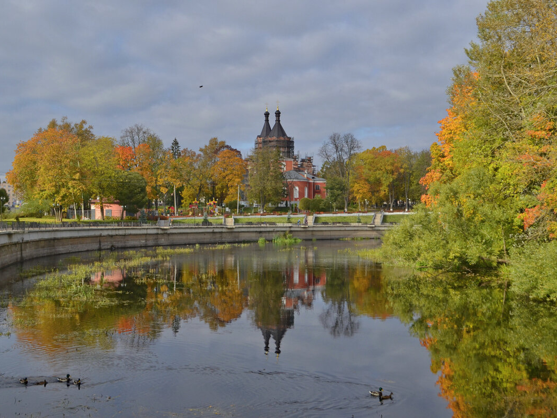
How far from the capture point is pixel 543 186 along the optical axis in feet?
68.0

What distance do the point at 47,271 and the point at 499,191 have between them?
91.5 ft

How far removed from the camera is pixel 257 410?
435 inches

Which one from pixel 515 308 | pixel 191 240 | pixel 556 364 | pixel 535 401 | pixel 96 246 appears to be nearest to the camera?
pixel 535 401

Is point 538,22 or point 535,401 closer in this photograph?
point 535,401

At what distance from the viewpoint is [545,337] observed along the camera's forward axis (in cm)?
1615

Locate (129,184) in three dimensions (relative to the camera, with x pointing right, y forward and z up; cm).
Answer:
(-1839, 6100, 304)

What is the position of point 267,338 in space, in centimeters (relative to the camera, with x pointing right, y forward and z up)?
(-38, 1726, -453)

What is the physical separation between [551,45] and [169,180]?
5737cm

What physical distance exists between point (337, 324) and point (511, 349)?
6.44 m

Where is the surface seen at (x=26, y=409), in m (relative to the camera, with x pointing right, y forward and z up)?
(-5.54, 10.86, -4.40)

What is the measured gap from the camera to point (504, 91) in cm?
2689

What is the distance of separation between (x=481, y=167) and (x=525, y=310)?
30.8ft

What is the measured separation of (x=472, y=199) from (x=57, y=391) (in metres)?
21.8

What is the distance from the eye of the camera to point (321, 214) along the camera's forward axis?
75803 millimetres

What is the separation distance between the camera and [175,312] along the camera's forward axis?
68.4 feet

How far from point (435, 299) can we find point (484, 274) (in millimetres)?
7391

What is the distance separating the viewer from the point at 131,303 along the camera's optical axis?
73.1 feet

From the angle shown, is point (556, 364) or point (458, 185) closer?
point (556, 364)

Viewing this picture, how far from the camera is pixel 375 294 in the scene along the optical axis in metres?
25.1

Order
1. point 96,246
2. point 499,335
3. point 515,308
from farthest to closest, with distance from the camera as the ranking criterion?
point 96,246 → point 515,308 → point 499,335

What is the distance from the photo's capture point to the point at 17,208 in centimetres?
7780

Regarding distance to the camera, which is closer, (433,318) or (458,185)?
(433,318)
